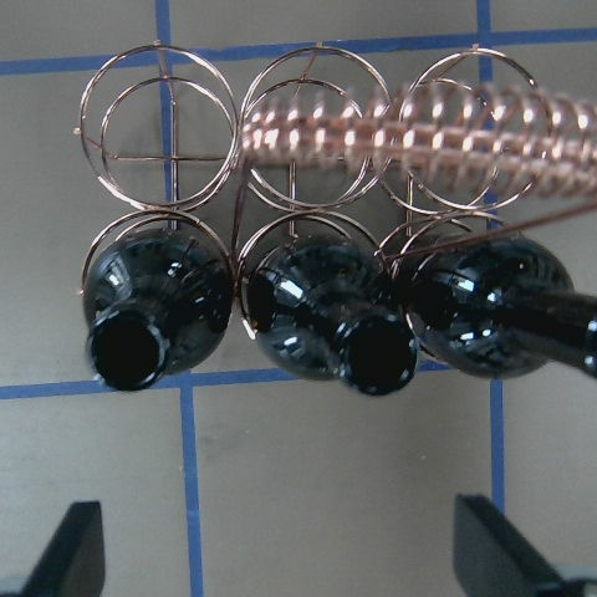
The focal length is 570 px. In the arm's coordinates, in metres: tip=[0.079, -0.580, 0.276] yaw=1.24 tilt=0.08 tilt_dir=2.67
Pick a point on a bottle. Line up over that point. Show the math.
Bottle: at (183, 286)
Going straight down, the gripper lands at: (245, 369)
Offset right in the picture ≈ -0.031 m
Offset up in the picture ≈ 0.062 m
Picture right, in the arm's axes = (cos(yaw), sin(yaw)) = (cos(1.24), sin(1.24)) = (0.325, 0.946)
Picture up, in the arm's axes = (-sin(yaw), cos(yaw)) = (-0.946, 0.325)
Move = offset right × picture right + offset up × picture up = -0.031 × (0.325, 0.946) + 0.062 × (-0.946, 0.325) = (-0.069, -0.009) m
Goal = tip + move = (0.079, -0.580) + (-0.069, -0.009) = (0.010, -0.589) m
Length of the move = √((-0.069)² + (-0.009)²) = 0.070 m
Lined up before the move (within 0.02 m)? 0.070 ≥ 0.02, so no
